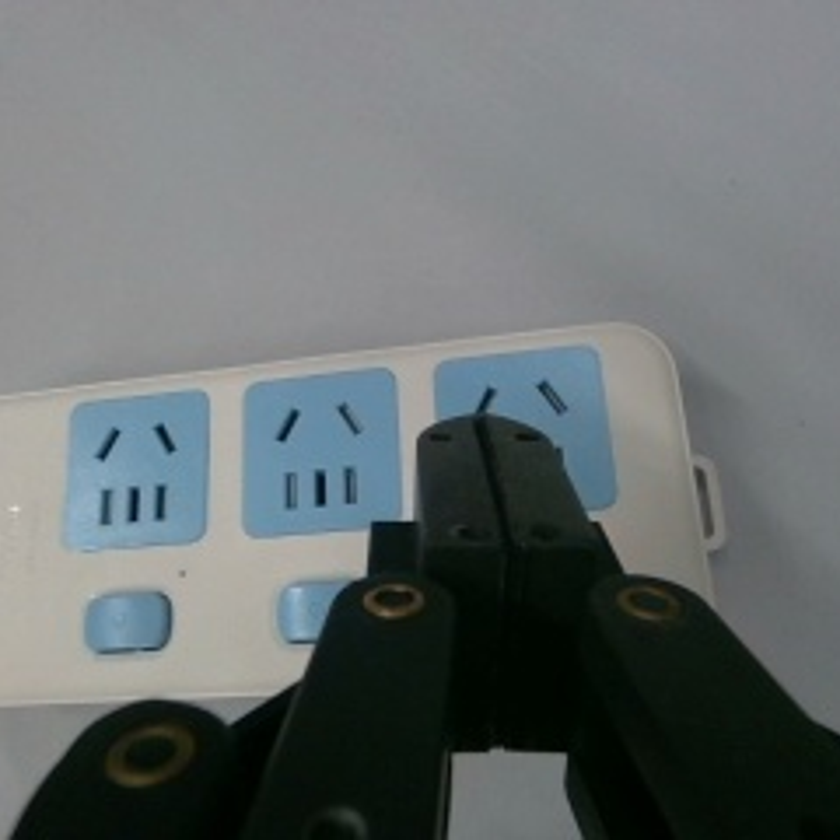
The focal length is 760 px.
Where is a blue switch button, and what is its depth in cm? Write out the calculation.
Position in the image: (127, 617)
Opposite edges: (127, 593), (127, 652)
Span in the image = 652 − 593 = 59 px
True span ≈ 1.2 cm
Depth = focal length × true span ÷ span in the image = 760 × 1.2 ÷ 59 = 15.5 cm
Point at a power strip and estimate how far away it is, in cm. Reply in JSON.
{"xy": [166, 502], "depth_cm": 16.3}
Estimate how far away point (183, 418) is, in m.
0.168
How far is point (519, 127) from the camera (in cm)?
20.6
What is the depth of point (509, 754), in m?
0.165
